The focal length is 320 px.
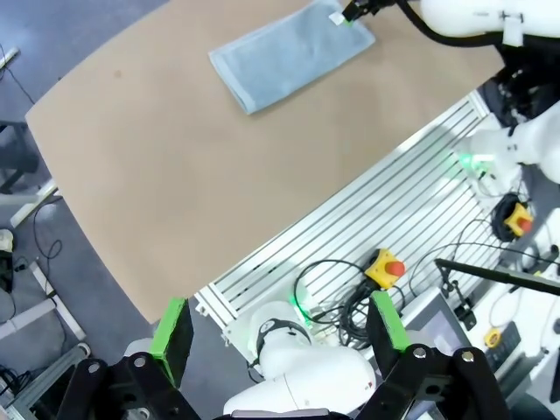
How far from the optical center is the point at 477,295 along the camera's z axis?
2.782ft

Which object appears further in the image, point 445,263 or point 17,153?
point 17,153

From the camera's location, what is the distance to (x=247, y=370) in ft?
5.180

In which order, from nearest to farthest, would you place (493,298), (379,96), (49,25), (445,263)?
(379,96) < (445,263) < (493,298) < (49,25)

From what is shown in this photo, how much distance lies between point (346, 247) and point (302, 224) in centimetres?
13.4

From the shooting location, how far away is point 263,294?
79.8 centimetres

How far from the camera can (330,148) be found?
657 mm

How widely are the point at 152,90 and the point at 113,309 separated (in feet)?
4.247

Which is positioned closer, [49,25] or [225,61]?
[225,61]

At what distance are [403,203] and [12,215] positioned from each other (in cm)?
194.9

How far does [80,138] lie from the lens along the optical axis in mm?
598

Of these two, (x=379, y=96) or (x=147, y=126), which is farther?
(x=379, y=96)

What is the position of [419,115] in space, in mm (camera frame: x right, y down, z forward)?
(335, -242, 677)

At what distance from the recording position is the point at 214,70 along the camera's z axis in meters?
0.624

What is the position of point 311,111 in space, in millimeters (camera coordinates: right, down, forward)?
(72, -225, 650)

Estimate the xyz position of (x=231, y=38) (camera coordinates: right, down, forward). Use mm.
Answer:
(-103, -395, 624)

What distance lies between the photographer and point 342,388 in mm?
407

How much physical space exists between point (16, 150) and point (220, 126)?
61.72 inches

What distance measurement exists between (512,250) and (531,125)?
0.435 m

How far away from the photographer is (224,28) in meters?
0.621

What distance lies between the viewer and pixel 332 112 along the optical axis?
25.78 inches

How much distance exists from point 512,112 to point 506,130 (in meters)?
1.364

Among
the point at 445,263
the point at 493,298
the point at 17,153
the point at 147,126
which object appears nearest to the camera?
the point at 147,126
